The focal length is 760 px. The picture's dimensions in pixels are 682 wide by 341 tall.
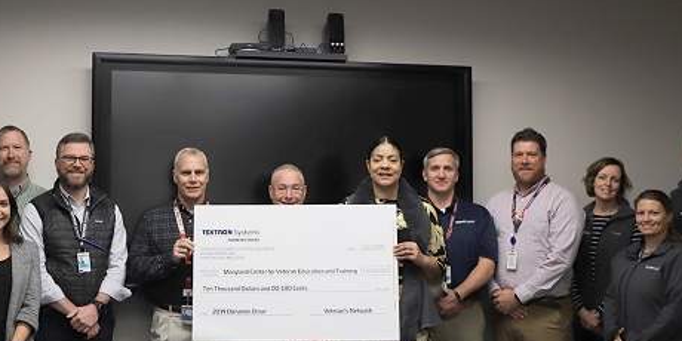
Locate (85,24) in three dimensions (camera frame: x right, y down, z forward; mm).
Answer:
(-1357, -775, 3997)

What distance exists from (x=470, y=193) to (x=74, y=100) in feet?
7.30

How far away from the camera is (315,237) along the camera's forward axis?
3.27m

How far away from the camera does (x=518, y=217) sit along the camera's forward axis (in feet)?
12.8

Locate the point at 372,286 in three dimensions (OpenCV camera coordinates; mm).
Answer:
(132, 492, 3229)

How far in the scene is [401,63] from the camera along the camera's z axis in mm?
4396

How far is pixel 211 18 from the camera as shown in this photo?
417cm

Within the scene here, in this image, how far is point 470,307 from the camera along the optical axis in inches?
149

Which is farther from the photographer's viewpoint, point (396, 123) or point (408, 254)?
point (396, 123)

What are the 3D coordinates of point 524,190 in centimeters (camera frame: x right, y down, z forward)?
(93, 10, 398)

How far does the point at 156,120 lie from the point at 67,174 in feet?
1.97

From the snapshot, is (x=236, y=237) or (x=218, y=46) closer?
(x=236, y=237)

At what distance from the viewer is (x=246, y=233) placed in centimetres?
326

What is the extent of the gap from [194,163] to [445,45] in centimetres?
175

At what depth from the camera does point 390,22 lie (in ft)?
14.6

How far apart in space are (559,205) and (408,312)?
1.05 meters

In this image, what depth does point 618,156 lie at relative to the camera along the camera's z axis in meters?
4.85

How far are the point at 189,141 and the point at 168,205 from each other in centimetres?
43

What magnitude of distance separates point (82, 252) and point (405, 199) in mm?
1497

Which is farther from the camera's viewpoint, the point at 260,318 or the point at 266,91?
the point at 266,91

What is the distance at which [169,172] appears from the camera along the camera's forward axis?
395 centimetres
